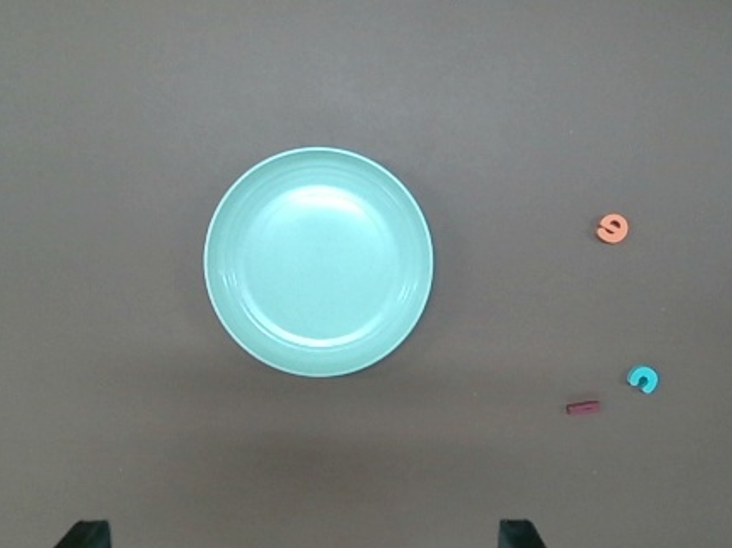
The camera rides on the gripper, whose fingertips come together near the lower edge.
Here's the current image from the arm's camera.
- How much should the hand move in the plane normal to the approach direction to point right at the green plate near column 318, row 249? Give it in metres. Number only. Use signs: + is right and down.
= (-0.017, -0.058)
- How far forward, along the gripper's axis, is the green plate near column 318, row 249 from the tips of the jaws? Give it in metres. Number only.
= 0.422
